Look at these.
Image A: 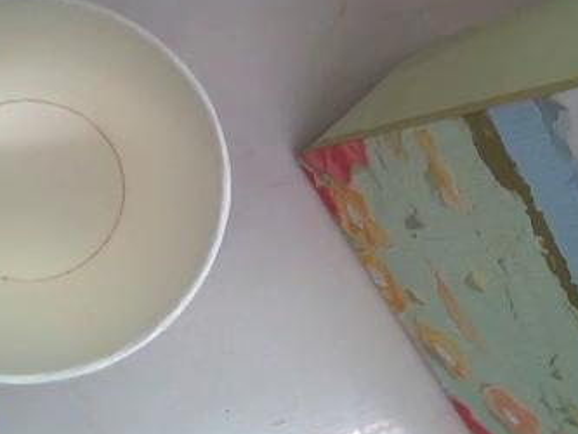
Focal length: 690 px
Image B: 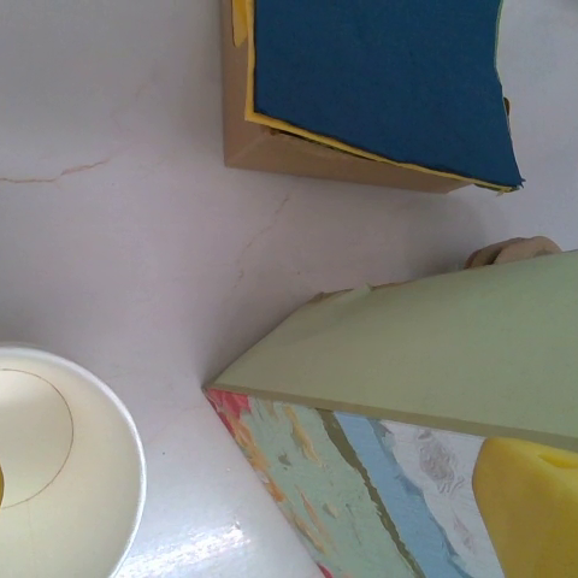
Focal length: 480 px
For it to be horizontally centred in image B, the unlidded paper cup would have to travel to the right.
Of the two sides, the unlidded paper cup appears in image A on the left.
